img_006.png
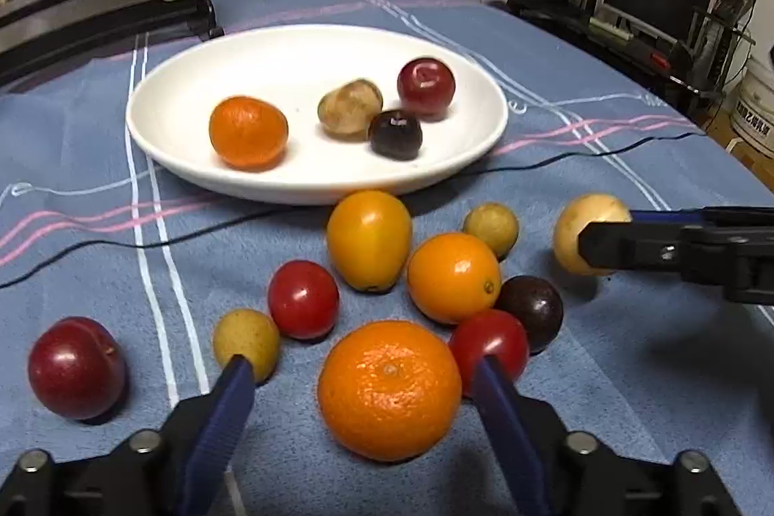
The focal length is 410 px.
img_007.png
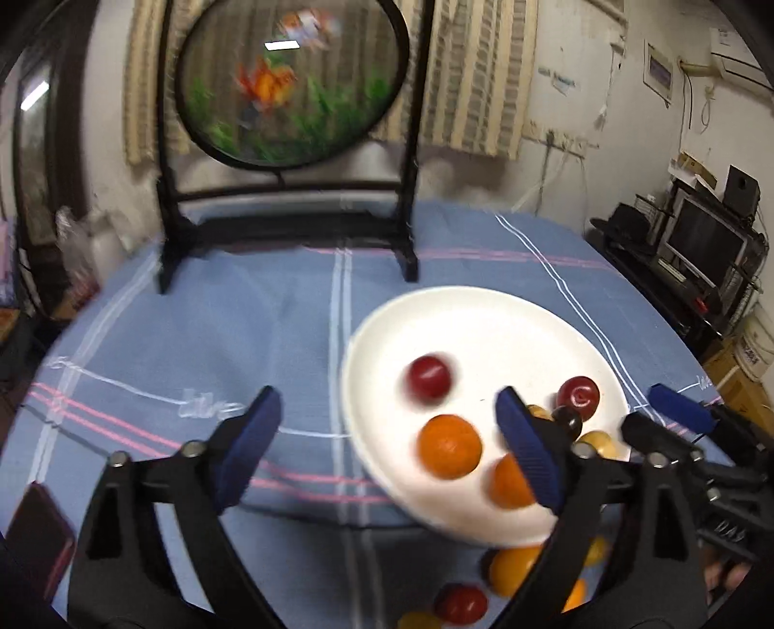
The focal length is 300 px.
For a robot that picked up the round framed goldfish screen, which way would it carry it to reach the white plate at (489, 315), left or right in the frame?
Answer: right
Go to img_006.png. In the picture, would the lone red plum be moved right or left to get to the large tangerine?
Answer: right
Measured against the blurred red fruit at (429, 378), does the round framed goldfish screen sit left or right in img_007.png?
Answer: left
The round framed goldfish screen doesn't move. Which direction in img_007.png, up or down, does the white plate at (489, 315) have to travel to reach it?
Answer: up
